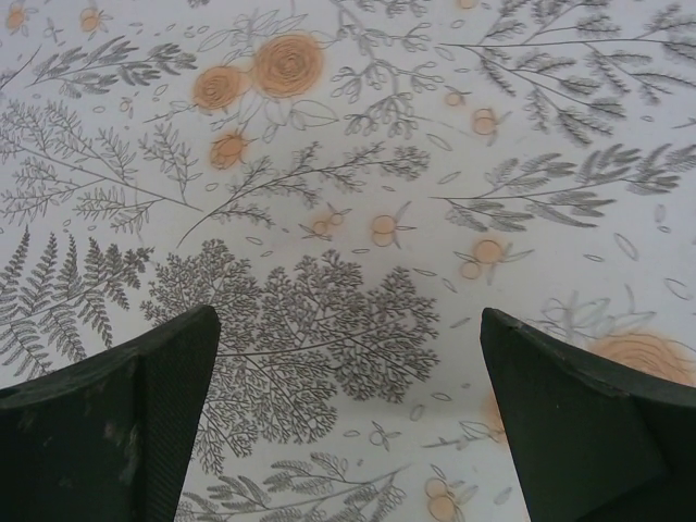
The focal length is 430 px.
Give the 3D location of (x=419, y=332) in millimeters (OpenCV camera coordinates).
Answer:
(33, 31, 186)

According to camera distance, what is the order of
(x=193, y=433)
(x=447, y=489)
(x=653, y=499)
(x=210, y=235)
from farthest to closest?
(x=210, y=235), (x=447, y=489), (x=193, y=433), (x=653, y=499)

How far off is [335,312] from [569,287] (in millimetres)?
101

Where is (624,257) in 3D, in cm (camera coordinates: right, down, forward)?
(11.7, -0.2, 17.6)

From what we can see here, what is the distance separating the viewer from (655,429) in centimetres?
6.1

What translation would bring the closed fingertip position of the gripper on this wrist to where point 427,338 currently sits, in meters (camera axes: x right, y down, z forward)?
(0.035, 0.015, 0.035)

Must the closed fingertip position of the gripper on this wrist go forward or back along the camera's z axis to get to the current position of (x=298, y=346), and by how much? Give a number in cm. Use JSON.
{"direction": "forward", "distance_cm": 4.6}

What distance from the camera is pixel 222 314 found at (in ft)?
0.674

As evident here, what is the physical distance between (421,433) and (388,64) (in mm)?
176

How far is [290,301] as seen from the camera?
200 mm

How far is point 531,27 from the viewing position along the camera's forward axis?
0.671ft

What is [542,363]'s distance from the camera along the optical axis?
0.098 meters

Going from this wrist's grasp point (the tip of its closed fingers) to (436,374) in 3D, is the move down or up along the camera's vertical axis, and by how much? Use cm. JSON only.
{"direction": "down", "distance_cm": 2.9}

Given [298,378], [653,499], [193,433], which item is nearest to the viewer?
[653,499]

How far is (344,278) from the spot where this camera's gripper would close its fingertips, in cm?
4.9

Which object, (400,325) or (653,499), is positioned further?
(400,325)

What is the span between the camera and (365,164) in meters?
0.207

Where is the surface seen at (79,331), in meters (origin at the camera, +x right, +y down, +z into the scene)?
(-0.137, 0.036, 0.219)

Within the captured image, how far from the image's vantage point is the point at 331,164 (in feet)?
0.690

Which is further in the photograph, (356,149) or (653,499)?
(356,149)

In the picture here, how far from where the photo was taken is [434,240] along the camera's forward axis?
0.632 feet

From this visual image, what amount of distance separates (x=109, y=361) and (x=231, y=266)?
0.116 m

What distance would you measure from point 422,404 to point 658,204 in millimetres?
130

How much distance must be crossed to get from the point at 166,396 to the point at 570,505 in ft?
0.316

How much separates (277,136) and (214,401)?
134 mm

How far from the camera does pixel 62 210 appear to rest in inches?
9.33

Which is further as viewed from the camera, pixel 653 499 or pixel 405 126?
pixel 405 126
